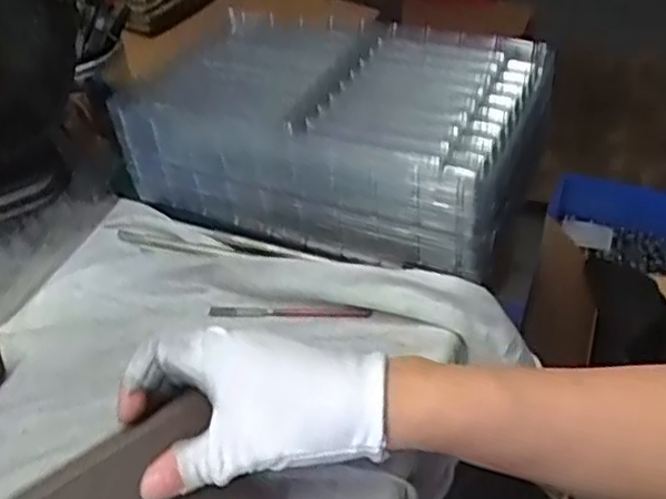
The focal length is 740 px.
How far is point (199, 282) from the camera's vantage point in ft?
1.673

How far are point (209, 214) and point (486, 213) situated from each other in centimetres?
21.3

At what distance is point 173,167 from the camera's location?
0.544 meters

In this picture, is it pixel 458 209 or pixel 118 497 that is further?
pixel 458 209

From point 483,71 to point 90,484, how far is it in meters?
0.378

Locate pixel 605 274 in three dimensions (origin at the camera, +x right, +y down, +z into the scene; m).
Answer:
(0.285, 0.026, 0.775)

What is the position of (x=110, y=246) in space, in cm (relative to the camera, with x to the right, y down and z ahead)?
(-16.7, -0.2, 56.0)

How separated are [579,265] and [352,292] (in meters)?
0.563

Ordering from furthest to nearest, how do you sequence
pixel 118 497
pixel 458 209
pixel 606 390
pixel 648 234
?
pixel 648 234, pixel 458 209, pixel 606 390, pixel 118 497

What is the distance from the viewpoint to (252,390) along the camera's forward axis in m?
0.334

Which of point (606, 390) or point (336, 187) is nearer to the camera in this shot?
point (606, 390)

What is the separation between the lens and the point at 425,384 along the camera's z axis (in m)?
0.350

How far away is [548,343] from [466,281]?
0.727 meters

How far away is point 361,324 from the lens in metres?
0.471

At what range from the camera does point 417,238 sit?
478mm

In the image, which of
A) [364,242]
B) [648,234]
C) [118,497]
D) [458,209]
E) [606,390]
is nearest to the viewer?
[118,497]

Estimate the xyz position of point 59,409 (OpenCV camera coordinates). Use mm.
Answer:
(-164, 96, 447)

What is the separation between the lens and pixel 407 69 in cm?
55.6

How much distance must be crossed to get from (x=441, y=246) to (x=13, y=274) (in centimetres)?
30.0

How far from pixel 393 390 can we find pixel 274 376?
0.184 ft

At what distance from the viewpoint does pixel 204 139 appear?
0.516 meters

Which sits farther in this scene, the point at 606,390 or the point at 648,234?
the point at 648,234

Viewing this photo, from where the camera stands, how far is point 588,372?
37.7cm
